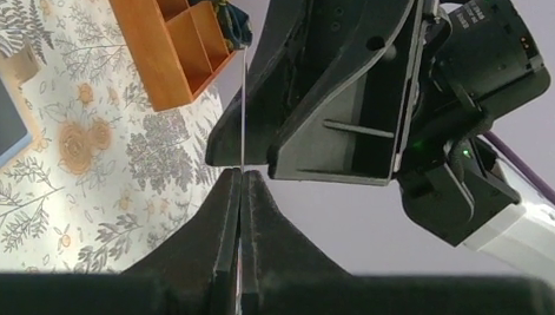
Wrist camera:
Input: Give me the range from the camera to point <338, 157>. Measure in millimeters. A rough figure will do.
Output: 225
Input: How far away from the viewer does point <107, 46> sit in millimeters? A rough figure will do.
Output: 489
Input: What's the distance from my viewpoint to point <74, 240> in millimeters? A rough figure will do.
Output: 391
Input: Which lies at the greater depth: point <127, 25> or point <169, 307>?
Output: point <127, 25>
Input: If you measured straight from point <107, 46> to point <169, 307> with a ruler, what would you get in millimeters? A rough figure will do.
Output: 495
